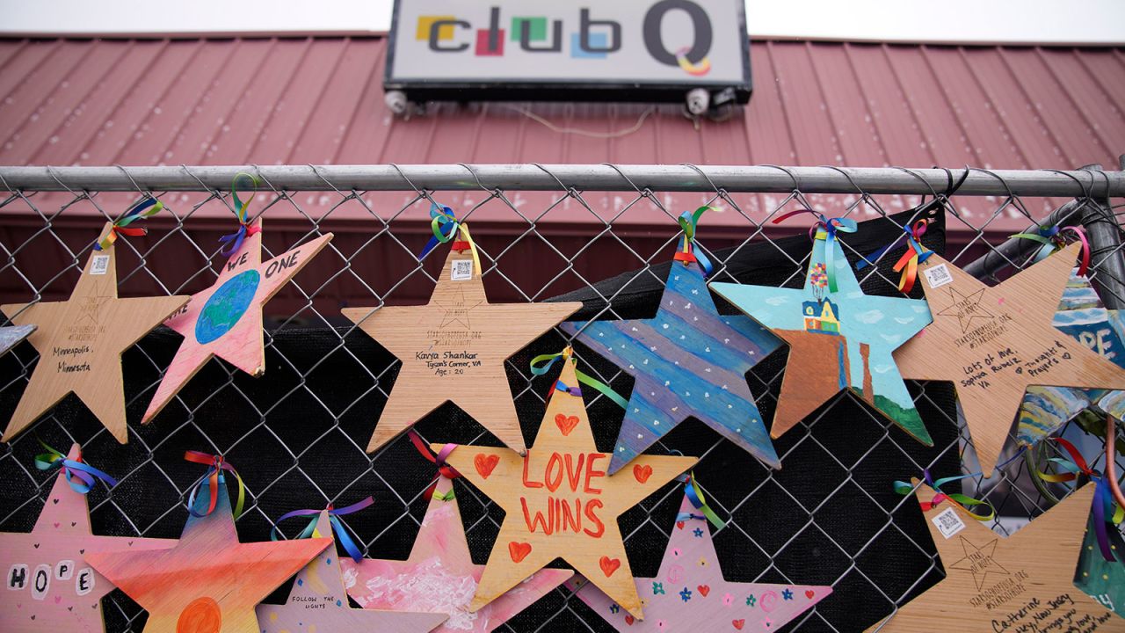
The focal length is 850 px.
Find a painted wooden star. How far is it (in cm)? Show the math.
Pixel: (561, 501)
Endpoints: (562, 557), (567, 360)
Size in pixels = √((567 - 562)² + (557 - 360)²) = 197 px
Real size ≈ 21.8 cm
Depth = focal length × real size / size in pixels = 850 × 21.8 / 197 = 94.1 cm
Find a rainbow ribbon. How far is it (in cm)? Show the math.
Pixel: (332, 520)
Endpoints: (273, 523), (373, 503)
Size in pixels = √((373 - 273)² + (523 - 503)²) = 102 px
Real size ≈ 11.7 cm
Depth = focal length × real size / size in pixels = 850 × 11.7 / 102 = 97.5 cm
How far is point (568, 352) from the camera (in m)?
1.00
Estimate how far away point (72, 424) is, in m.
1.08
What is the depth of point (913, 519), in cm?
97.6
